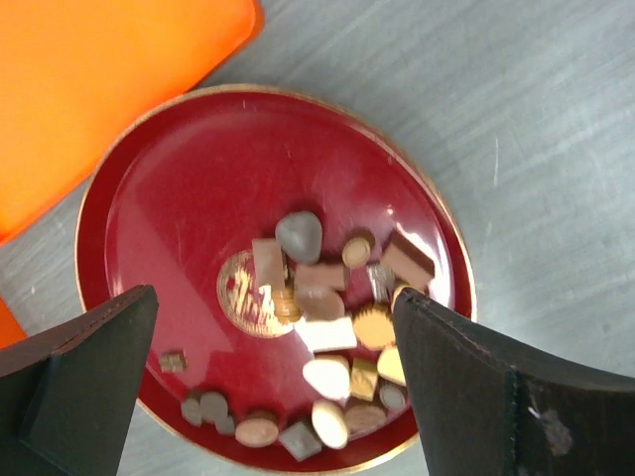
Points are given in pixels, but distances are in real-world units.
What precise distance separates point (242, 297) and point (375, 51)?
197 millimetres

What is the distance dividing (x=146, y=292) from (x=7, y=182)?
0.314m

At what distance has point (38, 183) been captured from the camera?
0.347 m

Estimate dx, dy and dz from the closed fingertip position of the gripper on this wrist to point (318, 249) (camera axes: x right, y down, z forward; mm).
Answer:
(17, -12, 138)

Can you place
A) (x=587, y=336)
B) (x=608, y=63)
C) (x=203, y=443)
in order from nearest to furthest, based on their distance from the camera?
(x=608, y=63), (x=587, y=336), (x=203, y=443)

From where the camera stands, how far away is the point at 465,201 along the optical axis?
0.279m

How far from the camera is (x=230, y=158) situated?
30.1cm

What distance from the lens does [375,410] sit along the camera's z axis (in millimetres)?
319

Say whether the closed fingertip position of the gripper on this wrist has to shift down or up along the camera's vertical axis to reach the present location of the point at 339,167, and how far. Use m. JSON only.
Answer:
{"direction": "up", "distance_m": 0.066}

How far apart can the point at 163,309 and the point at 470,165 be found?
26.1 centimetres

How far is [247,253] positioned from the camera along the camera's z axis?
0.319 meters

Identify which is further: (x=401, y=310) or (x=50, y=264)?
(x=50, y=264)

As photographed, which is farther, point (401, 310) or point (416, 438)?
point (416, 438)

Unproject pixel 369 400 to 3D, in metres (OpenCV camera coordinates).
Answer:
(0.039, 0.122, 0.326)

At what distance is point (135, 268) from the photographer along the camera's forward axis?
0.349 metres

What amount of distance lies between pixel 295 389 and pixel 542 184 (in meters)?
0.230

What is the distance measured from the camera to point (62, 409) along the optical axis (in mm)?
81

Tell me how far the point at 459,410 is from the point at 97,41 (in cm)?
33.1

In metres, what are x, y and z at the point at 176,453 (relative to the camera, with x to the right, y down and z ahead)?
(-0.139, 0.212, 0.406)

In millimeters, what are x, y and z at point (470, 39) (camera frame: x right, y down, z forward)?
(86, -113, 252)

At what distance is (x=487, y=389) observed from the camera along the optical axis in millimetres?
85

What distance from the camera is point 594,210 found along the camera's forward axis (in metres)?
0.265

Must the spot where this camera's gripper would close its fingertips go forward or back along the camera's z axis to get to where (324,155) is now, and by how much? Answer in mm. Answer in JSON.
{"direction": "forward", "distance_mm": 137}

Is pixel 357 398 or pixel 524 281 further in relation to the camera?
pixel 357 398

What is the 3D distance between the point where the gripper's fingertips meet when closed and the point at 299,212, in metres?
0.140

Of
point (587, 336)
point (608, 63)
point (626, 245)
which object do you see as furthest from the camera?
point (587, 336)

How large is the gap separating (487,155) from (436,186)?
3.5 cm
